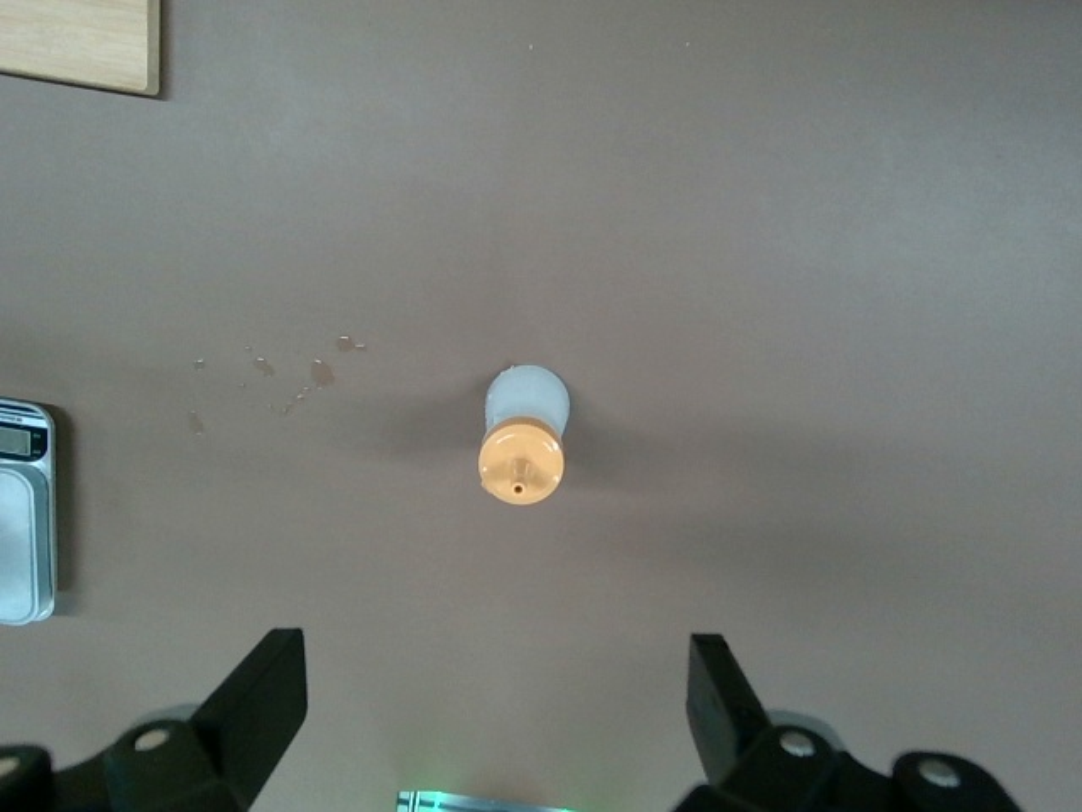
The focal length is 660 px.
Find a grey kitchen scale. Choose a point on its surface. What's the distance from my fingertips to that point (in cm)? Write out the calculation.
Where the fingertips would meet: at (502, 647), depth ≈ 16.4 cm
Grey kitchen scale: at (27, 432), depth ≈ 54.2 cm
Ahead = object depth − fingertip depth = 54.2 − 16.4 = 37.8 cm
Right of the fingertips ≈ -42.2 cm
Down from the fingertips ≈ -4.1 cm
Straight-line distance = √(ahead² + right² + down²) = √(37.8² + (-42.2)² + (-4.1)²) = 56.8 cm
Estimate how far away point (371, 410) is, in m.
0.560
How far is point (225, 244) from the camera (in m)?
0.527
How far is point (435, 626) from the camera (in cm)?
61.1
